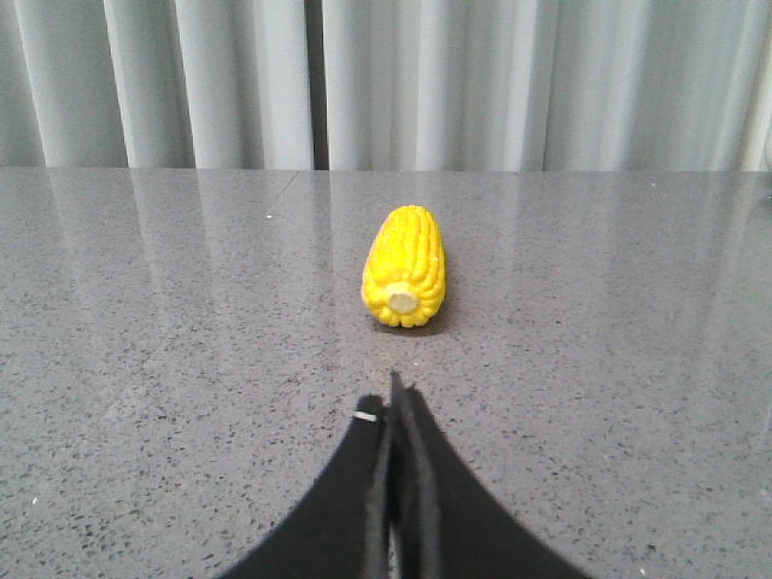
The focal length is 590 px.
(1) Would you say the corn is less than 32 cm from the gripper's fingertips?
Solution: yes
